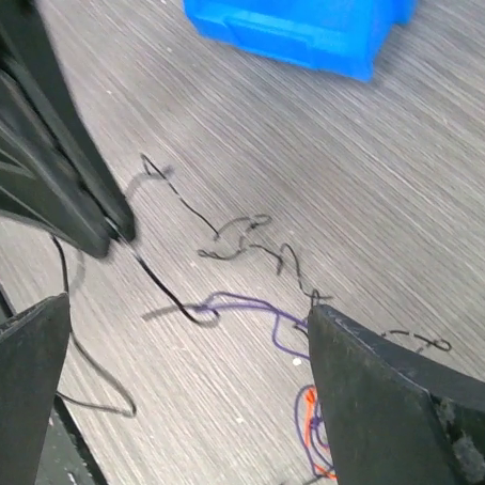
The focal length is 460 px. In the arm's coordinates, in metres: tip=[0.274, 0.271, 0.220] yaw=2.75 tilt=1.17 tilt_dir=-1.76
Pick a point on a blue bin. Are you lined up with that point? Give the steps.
Blue bin: at (321, 34)
Where the gripper would land if lowered straight down: (314, 344)
Error right in the picture ≈ 0.030 m
Error up in the picture ≈ 0.202 m
Picture right, in the arm's axes = (cos(yaw), sin(yaw)) = (cos(2.75), sin(2.75)) = (-0.924, 0.382)
Picture up, in the arm's axes = (-sin(yaw), cos(yaw)) = (-0.382, -0.924)
Move = error right × picture right + error up × picture up = 0.030 × (-0.924, 0.382) + 0.202 × (-0.382, -0.924) = (-0.105, -0.175) m
New position = tip + move = (0.274, 0.271) + (-0.105, -0.175) = (0.169, 0.096) m
Distance to move = √((-0.105)² + (-0.175)²) = 0.204 m
Lined up (within 0.02 m)? 0.204 ≥ 0.02, so no
